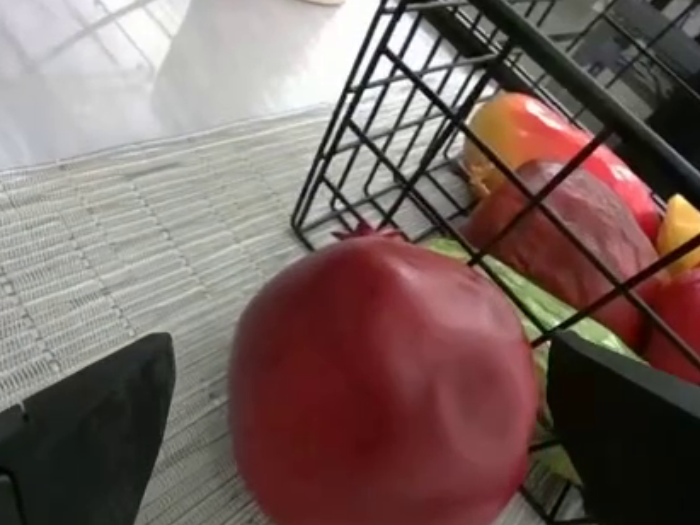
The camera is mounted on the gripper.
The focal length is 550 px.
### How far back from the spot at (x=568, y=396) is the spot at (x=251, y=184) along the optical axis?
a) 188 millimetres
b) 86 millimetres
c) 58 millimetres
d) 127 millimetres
d) 127 millimetres

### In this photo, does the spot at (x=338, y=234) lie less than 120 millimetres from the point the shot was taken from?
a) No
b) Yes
a) No

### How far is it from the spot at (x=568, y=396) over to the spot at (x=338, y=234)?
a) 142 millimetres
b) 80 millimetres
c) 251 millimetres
a) 142 millimetres

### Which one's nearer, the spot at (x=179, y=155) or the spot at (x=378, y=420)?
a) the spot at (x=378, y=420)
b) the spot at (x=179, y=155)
a) the spot at (x=378, y=420)

